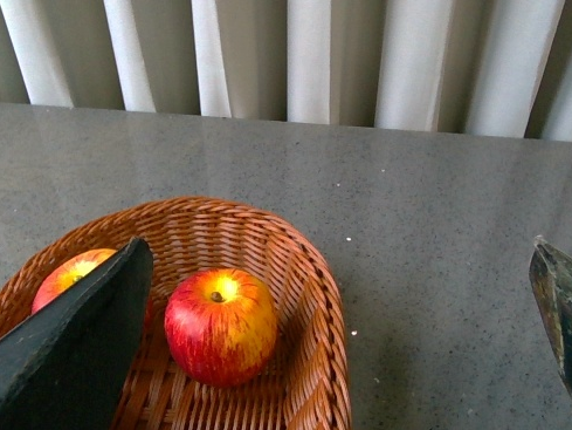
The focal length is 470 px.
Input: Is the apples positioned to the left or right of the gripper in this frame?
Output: Left.
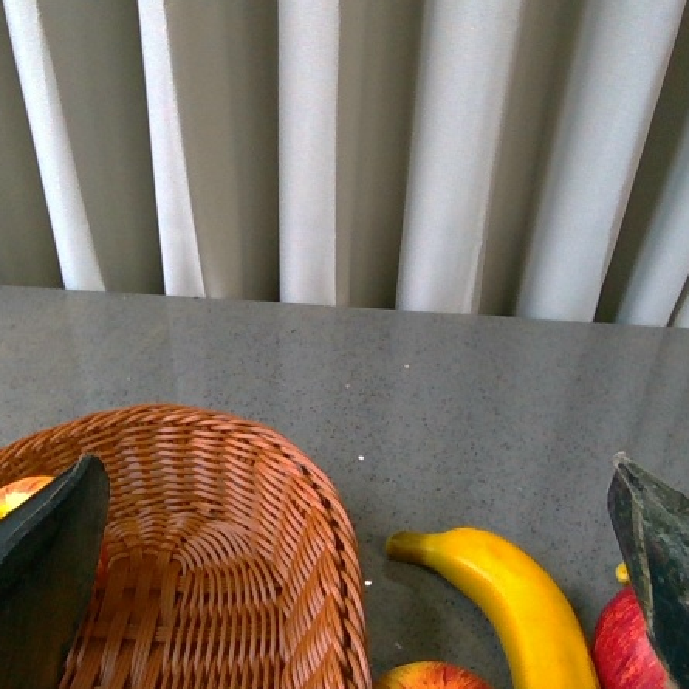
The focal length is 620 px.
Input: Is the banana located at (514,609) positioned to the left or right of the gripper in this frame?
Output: Right.
